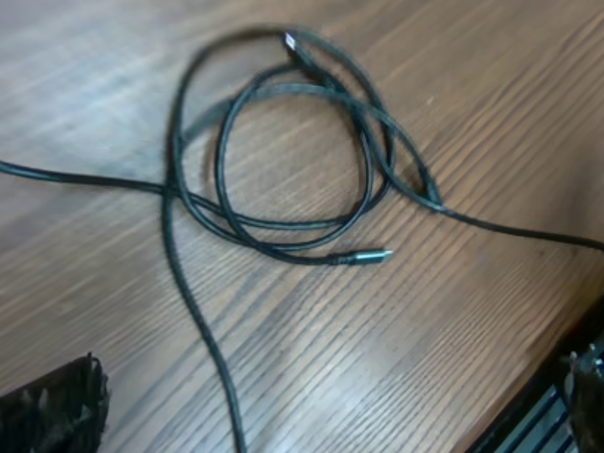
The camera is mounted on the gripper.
- the spot at (141, 241) z-depth (millimeters): 258
- estimated depth of the spot at (389, 58) (millimeters): 306
- depth of the spot at (282, 351) (millimeters): 289
- far object the spot at (495, 433) vs the spot at (288, 291): spot at (495, 433)
- closer to camera (the spot at (513, 129) vs the spot at (114, 80)): spot at (114, 80)
- the spot at (282, 351) / the spot at (389, 58) distance (millimeters): 197
